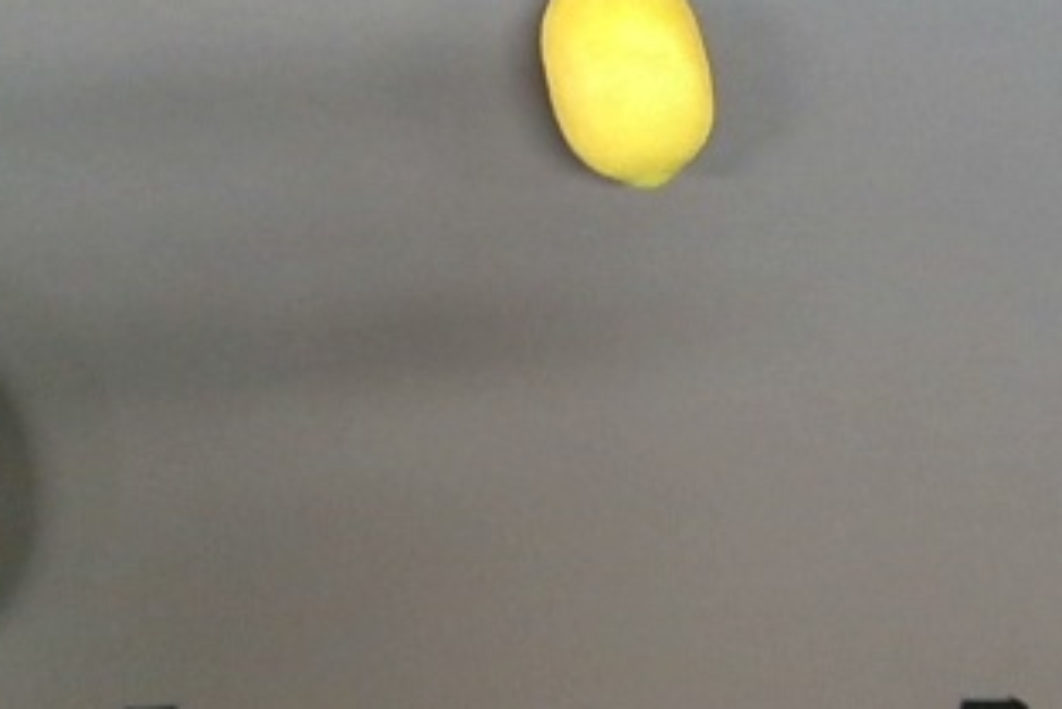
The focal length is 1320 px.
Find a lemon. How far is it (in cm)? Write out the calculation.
Pixel: (629, 76)
Edge pixels: (546, 81), (703, 50)
Apparent size = √((703 - 546)² + (81 - 50)²) = 160 px
Real size ≈ 6.0 cm
Depth = focal length · real size / apparent size = 1320 · 6.0 / 160 = 49.5 cm
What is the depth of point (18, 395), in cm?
55.8
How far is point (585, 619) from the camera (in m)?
0.588
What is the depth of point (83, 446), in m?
0.564
